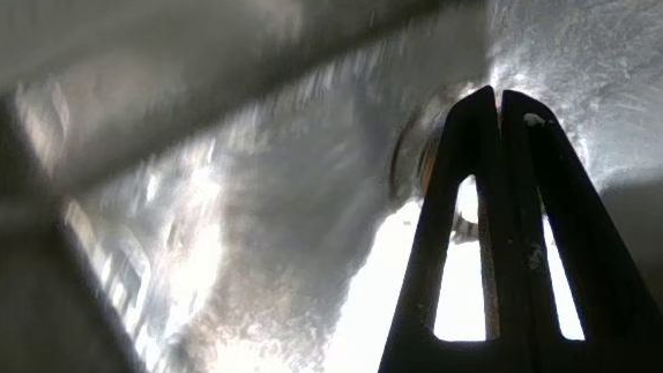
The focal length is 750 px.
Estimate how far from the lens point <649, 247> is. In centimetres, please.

approximately 45.7 centimetres

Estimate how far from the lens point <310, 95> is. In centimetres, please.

approximately 47.7 centimetres

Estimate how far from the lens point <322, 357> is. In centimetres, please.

approximately 47.6 centimetres

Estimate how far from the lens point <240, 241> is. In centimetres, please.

approximately 47.9 centimetres

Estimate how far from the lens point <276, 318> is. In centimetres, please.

approximately 47.8 centimetres

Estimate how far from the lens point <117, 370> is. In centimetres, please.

approximately 46.5 centimetres

